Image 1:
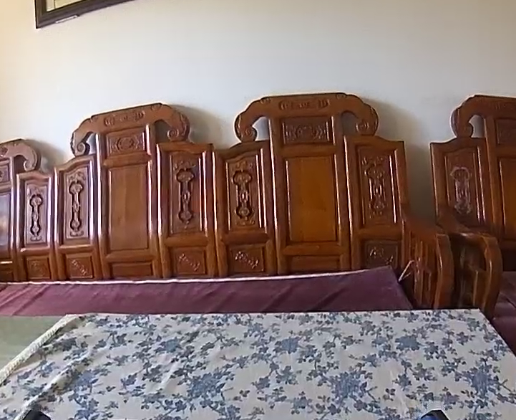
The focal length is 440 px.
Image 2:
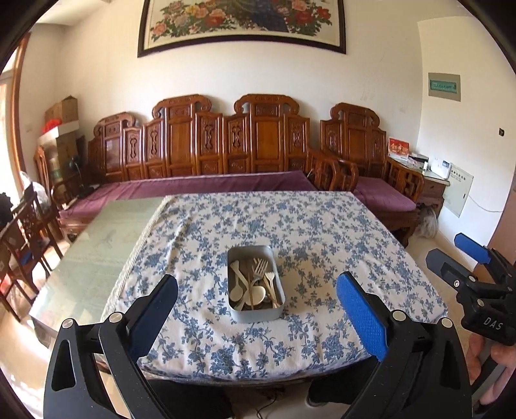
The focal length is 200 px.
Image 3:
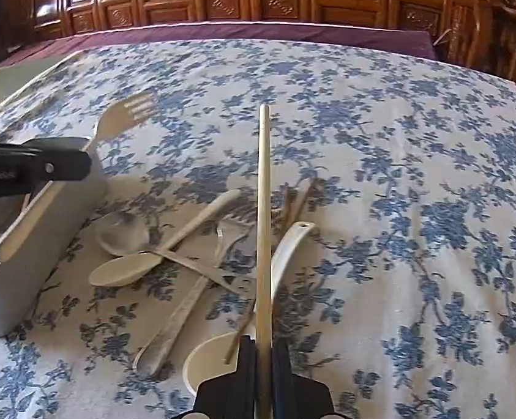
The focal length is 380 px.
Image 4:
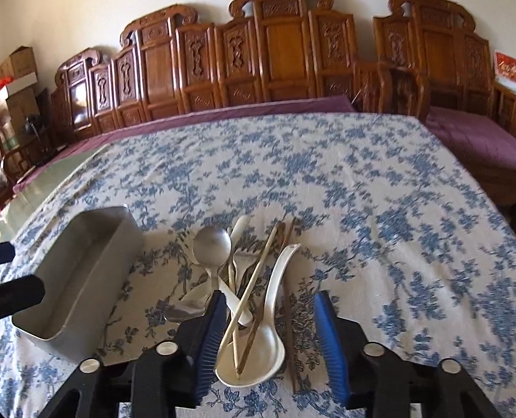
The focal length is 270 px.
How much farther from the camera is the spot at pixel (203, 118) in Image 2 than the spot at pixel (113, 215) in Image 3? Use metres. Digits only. 1.05
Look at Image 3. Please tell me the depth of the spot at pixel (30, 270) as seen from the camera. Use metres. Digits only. 0.27
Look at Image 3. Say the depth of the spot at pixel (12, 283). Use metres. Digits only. 0.25
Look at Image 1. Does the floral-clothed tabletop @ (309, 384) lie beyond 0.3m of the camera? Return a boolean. true
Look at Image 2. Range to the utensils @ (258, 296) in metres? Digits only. 0.43
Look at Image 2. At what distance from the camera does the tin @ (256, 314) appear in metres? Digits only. 0.38
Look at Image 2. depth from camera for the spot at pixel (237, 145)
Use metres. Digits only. 1.49
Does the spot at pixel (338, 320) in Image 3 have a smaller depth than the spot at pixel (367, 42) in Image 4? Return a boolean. true
